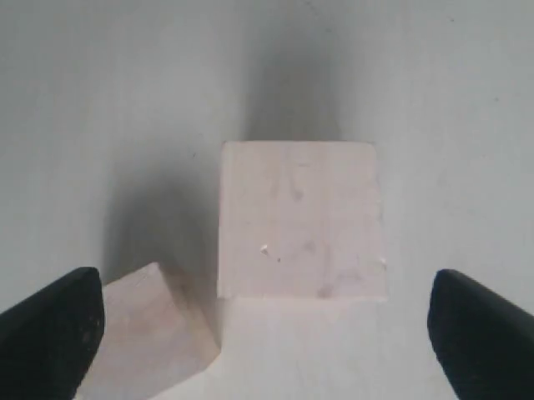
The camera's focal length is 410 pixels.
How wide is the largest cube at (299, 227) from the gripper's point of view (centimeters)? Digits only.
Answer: 7.6
